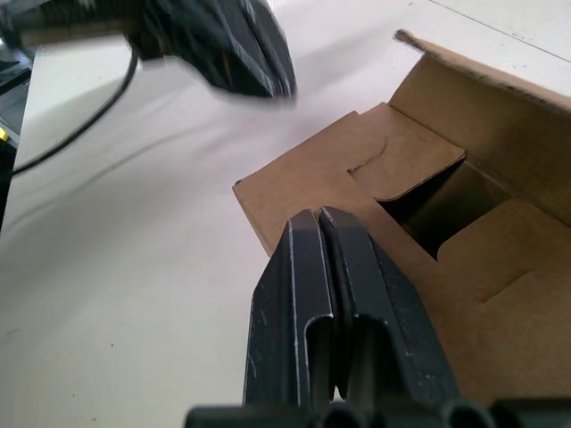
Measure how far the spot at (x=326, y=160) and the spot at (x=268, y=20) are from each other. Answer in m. 0.052 meters.
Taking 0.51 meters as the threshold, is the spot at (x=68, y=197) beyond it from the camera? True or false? False.
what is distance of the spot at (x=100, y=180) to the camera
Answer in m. 0.258 meters.
